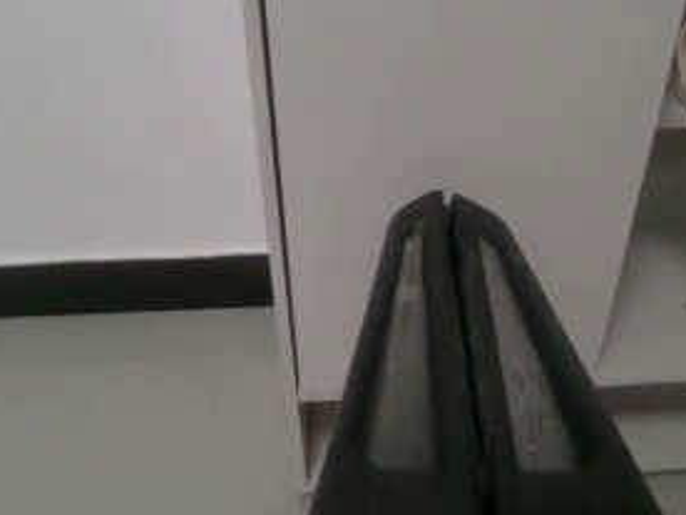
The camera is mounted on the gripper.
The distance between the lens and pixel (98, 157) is 820mm.
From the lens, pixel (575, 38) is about 464mm away.
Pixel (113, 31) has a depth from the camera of 737mm.
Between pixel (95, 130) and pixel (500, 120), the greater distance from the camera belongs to pixel (95, 130).
